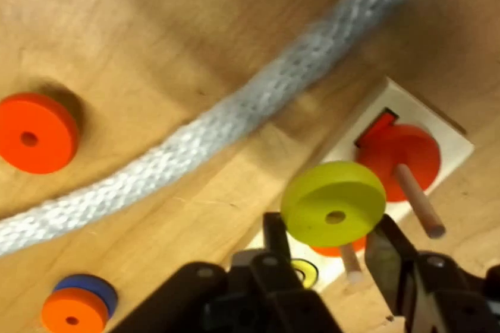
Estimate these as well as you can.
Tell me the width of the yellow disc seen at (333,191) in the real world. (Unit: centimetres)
I'd estimate 3.6 centimetres.
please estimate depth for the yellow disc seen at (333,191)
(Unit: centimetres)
14.8 centimetres or so.
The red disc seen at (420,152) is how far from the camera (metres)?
Approximately 0.191 metres.
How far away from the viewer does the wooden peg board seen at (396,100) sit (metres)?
0.191 metres, roughly.
